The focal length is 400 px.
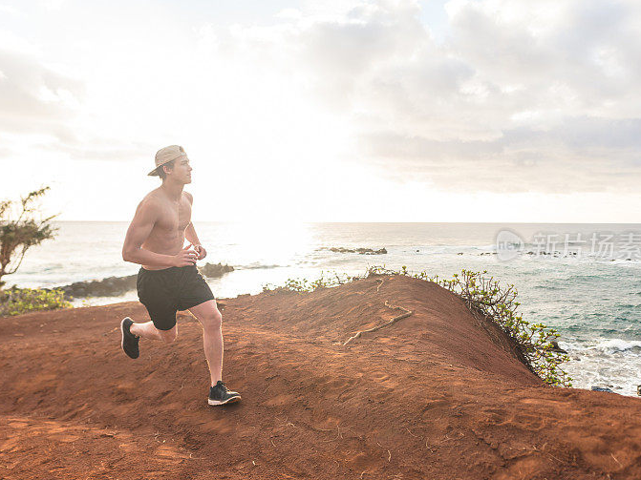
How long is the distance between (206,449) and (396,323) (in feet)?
12.5

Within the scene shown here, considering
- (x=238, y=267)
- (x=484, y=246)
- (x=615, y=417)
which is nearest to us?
(x=615, y=417)

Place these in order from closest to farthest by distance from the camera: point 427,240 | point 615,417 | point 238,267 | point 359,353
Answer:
1. point 615,417
2. point 359,353
3. point 238,267
4. point 427,240

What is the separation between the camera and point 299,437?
3.18 meters

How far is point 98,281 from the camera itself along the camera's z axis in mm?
24827

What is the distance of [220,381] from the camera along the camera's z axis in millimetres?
3817

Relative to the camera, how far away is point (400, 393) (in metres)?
3.42

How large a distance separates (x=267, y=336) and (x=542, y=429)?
4.59 metres

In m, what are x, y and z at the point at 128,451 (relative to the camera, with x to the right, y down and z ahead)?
(-1.51, 1.67, 3.11)

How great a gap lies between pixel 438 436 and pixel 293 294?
8216 mm

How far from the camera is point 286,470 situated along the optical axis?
9.07 feet

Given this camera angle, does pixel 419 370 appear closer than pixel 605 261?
Yes

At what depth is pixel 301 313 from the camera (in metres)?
8.71

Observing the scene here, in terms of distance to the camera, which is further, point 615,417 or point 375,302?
point 375,302

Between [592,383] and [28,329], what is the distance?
14.2 meters

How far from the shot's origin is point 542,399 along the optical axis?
9.92 ft

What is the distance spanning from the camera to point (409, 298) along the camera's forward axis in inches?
294

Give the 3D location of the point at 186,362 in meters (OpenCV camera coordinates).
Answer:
(-1.72, 1.58, 5.10)

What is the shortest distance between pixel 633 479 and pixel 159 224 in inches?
151

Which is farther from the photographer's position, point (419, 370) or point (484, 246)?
point (484, 246)

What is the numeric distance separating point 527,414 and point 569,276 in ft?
90.5

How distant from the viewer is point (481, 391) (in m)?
3.29

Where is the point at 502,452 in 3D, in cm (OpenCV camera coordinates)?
(115, 135, 246)
